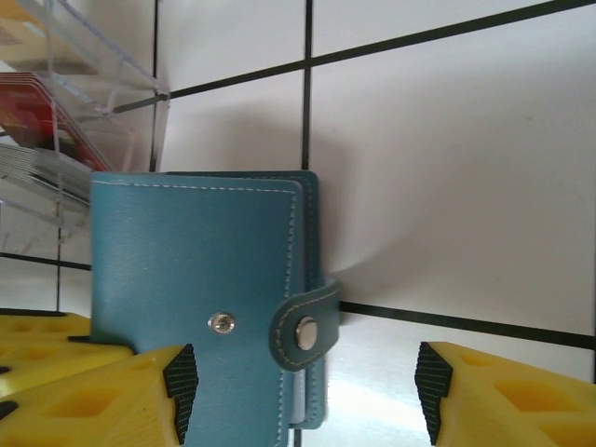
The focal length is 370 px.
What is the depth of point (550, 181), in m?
0.11
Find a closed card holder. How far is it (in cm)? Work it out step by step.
Location: (196, 270)
Endpoints: (91, 309), (339, 309)
Apparent span = 339 − 91 = 248 px
Real span ≈ 8.9 cm
Distance = focal length × real span ÷ apparent span = 370 × 8.9 ÷ 248 = 13.3 cm
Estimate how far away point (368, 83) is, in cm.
14.1
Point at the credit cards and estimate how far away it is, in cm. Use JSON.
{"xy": [47, 107], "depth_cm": 16.7}
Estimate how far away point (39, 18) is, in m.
0.15
